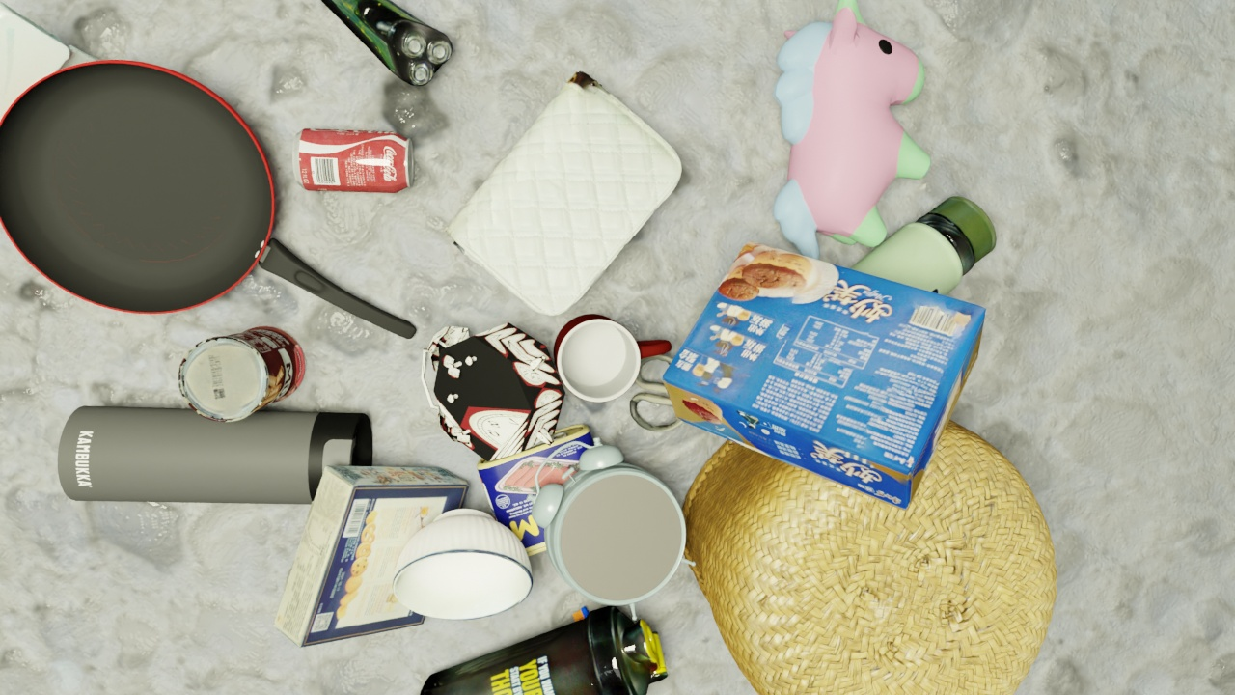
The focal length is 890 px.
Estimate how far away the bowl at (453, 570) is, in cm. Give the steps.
Opposite edges: (393, 578), (532, 578)
True size ≈ 12.1 cm
Apparent size = 532 - 393 = 139 px
Depth = focal length · true size / apparent size = 890 · 12.1 / 139 = 77.5 cm
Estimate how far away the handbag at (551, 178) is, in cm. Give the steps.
Opposite edges: (637, 114), (497, 281)
True size ≈ 19.6 cm
Apparent size = √((637 - 497)² + (281 - 114)²) = 218 px
Depth = focal length · true size / apparent size = 890 · 19.6 / 218 = 80.0 cm
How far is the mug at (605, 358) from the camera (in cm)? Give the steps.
Opposite edges: (554, 349), (671, 349)
True size ≈ 10.7 cm
Apparent size = 671 - 554 = 117 px
Depth = focal length · true size / apparent size = 890 · 10.7 / 117 = 81.4 cm
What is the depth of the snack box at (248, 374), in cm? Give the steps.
Opposite edges: (178, 372), (305, 372)
True size ≈ 10.8 cm
Apparent size = 305 - 178 = 127 px
Depth = focal length · true size / apparent size = 890 · 10.8 / 127 = 75.7 cm
